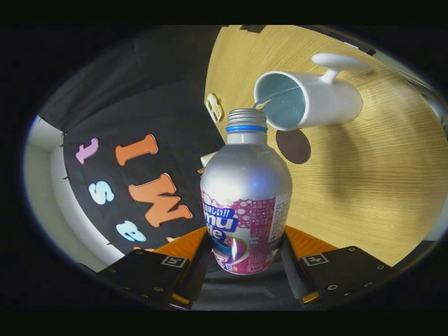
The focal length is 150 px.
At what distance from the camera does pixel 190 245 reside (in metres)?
0.098

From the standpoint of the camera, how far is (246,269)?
0.336 feet

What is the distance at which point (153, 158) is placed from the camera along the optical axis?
682mm

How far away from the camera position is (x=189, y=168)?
722 millimetres

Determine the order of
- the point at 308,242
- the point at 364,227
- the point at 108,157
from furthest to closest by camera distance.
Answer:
the point at 108,157, the point at 364,227, the point at 308,242

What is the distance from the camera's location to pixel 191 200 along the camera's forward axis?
0.738 m

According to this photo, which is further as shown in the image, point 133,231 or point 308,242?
point 133,231

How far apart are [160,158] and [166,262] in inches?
27.14

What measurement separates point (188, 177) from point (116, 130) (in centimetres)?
48.9

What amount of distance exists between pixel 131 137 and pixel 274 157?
762 millimetres

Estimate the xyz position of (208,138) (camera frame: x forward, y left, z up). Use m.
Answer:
(0.728, 0.075, 0.165)

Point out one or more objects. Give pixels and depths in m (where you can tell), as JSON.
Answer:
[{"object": "silver bottle", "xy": [245, 186], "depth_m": 0.083}, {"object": "white mug", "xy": [306, 100]}, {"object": "dark round coaster", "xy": [293, 146]}, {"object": "wooden table", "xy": [381, 177]}]

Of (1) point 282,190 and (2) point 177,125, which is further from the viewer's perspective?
(2) point 177,125

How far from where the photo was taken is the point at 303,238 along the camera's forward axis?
0.305 feet

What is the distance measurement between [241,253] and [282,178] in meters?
0.070

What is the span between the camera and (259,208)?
0.085 m

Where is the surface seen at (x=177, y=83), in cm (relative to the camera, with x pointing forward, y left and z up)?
(65.9, 25.1, 50.5)

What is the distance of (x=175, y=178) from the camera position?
0.711 m
